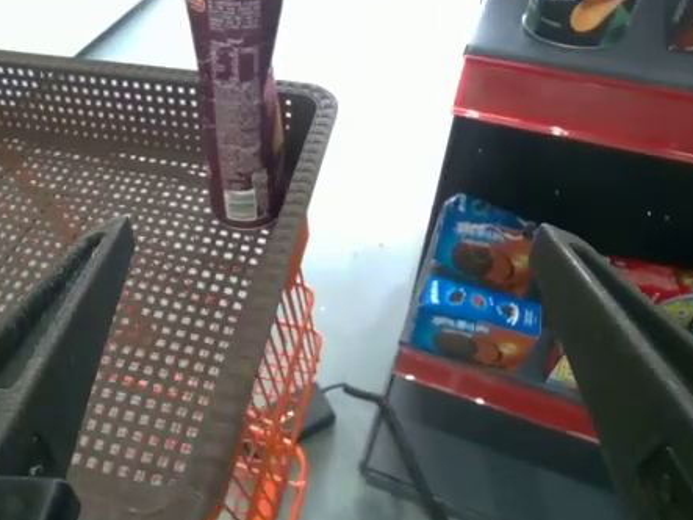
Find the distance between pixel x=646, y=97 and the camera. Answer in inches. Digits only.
13.8
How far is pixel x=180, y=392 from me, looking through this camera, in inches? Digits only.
13.7
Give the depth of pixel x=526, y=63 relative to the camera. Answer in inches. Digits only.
14.1
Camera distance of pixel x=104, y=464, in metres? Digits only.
0.316
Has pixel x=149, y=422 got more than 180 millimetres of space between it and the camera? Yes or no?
Yes
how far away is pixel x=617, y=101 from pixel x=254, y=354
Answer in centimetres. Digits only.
28.5
